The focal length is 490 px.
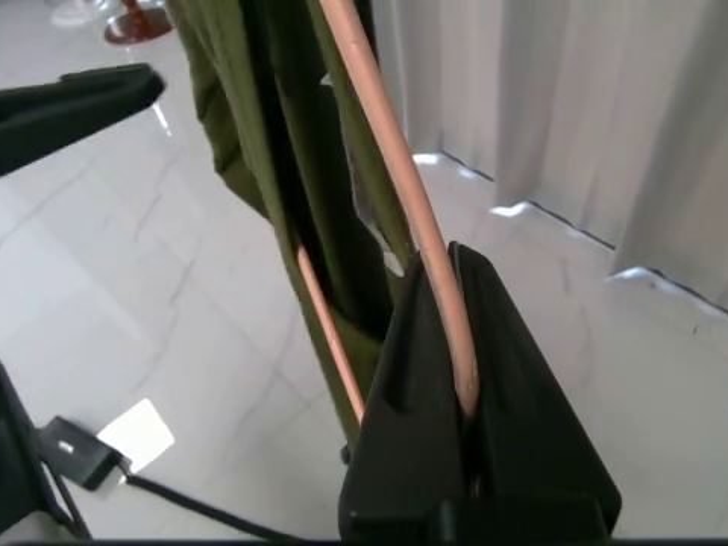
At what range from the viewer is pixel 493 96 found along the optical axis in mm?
1385

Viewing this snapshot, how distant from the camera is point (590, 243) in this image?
1.40 metres

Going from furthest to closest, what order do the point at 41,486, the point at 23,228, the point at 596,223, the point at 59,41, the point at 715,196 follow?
the point at 59,41 → the point at 23,228 → the point at 596,223 → the point at 715,196 → the point at 41,486

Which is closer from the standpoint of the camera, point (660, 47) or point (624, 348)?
point (660, 47)

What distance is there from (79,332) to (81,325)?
0.03 meters

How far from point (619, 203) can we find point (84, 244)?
1678mm

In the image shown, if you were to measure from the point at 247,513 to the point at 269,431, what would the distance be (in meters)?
0.18

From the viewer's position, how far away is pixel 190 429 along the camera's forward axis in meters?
1.23

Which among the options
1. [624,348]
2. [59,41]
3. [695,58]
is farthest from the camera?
[59,41]

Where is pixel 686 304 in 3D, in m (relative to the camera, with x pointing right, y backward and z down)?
(0.858, -1.228, 0.083)

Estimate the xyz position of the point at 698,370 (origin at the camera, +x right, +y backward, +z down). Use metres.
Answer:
(0.812, -1.115, 0.238)

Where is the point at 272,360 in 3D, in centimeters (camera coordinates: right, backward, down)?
(-24.0, -131.6, 23.0)

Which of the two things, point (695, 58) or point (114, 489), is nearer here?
point (695, 58)

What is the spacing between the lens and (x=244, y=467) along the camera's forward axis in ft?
3.75

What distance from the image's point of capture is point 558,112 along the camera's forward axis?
127.0 cm

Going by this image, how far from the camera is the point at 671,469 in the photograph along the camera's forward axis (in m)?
1.00

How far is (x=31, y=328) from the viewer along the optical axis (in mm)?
1503

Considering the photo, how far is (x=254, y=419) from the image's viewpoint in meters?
1.22

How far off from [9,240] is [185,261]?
0.68 metres

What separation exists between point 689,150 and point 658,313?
452 millimetres

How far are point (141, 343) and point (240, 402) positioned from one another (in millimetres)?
369

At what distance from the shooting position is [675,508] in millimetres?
952

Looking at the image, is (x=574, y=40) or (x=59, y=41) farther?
(x=59, y=41)
